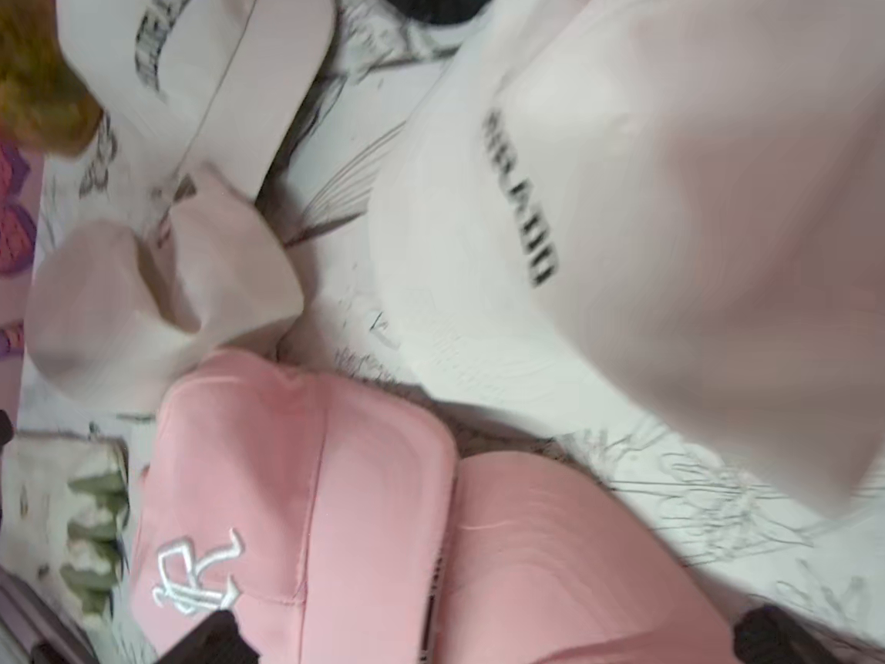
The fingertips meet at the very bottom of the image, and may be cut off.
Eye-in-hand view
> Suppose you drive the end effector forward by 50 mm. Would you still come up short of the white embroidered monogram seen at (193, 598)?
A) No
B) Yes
B) Yes
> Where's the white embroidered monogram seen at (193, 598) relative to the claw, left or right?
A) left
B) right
A) left
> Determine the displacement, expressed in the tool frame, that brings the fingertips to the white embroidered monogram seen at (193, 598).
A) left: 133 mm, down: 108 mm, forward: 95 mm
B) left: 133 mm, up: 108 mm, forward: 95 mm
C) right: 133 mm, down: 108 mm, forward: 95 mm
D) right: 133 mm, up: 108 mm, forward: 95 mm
A) left: 133 mm, down: 108 mm, forward: 95 mm
